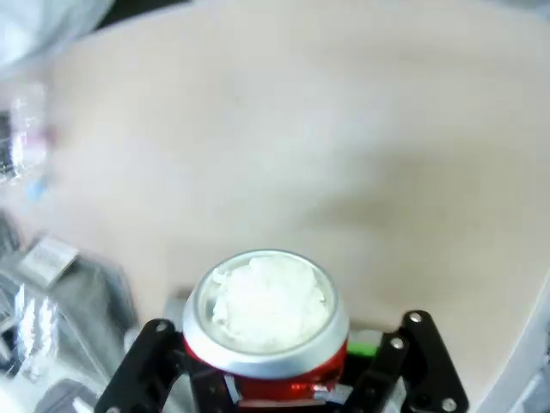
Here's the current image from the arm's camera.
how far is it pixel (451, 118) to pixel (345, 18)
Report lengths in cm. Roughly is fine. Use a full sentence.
The actual distance between pixel (451, 118) and pixel (345, 18) is close to 11 centimeters.
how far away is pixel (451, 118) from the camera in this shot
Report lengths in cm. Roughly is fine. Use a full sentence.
Judging by eye, pixel (451, 118) is 20 centimeters from the camera.
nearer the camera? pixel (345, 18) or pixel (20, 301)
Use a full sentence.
Between pixel (345, 18) and pixel (20, 301), the lens is nearest to pixel (345, 18).
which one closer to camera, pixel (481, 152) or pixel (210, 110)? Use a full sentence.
Of pixel (481, 152) and pixel (210, 110), the one in front from the camera's view is pixel (481, 152).
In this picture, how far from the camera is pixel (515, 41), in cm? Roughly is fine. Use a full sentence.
Pixel (515, 41) has a depth from the camera of 16 centimeters.
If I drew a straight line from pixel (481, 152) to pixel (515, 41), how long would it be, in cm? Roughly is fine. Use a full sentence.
The 3D distance between pixel (481, 152) and pixel (515, 41) comes to 10 centimeters.
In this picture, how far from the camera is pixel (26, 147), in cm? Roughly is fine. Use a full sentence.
The camera sees pixel (26, 147) at a depth of 40 centimeters.
